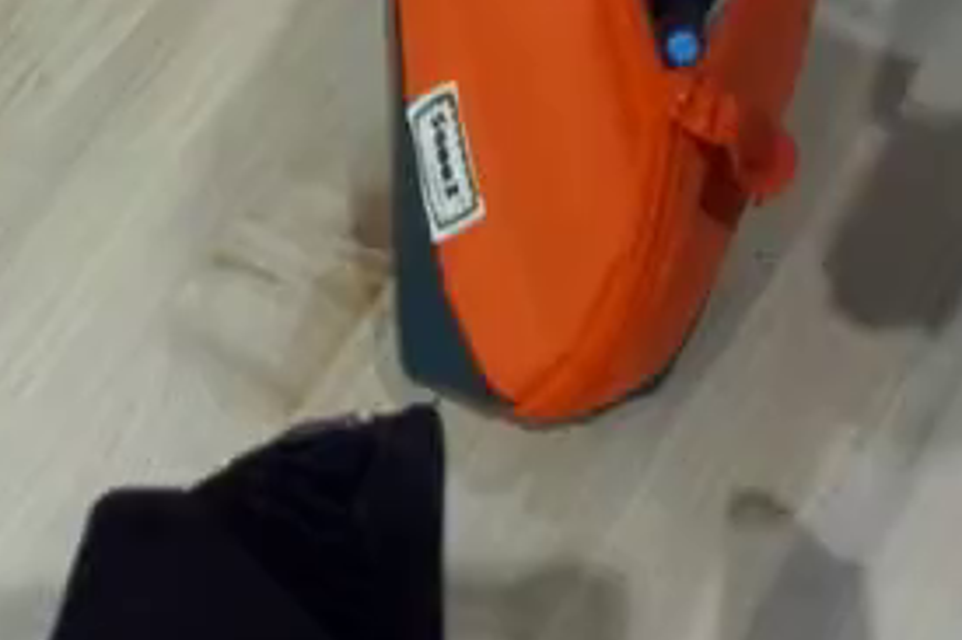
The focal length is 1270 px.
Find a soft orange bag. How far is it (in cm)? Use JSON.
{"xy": [606, 36], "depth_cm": 29.5}
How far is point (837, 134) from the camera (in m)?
0.392
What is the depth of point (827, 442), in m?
0.369
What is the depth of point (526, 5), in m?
0.307
